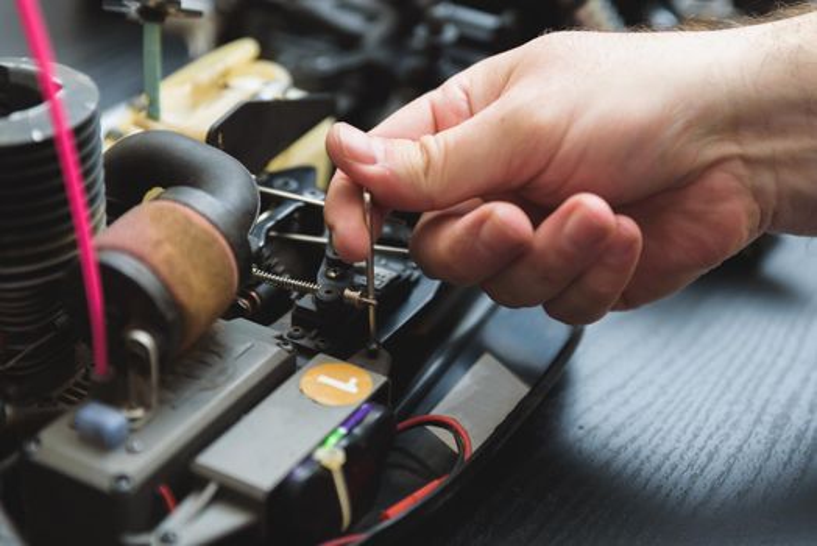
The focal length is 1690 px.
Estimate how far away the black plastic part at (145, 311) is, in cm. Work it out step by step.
Opposite edges: (100, 250), (169, 360)
Physical size ≈ 3.4 cm
Apparent size = sqrt((169 - 100)^2 + (360 - 250)^2) = 130 px
Distance from the camera = focal length * physical size / apparent size = 1690 * 3.4 / 130 = 44.2 cm
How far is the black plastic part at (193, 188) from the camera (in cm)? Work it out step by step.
Opposite edges: (104, 155), (256, 218)
Physical size ≈ 4.7 cm
Apparent size = sqrt((256 - 104)^2 + (218 - 155)^2) = 165 px
Distance from the camera = focal length * physical size / apparent size = 1690 * 4.7 / 165 = 48.1 cm
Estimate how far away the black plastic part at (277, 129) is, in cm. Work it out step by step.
Opposite edges: (244, 166), (330, 95)
Physical size ≈ 3.8 cm
Apparent size = sqrt((330 - 244)^2 + (166 - 95)^2) = 112 px
Distance from the camera = focal length * physical size / apparent size = 1690 * 3.8 / 112 = 57.3 cm
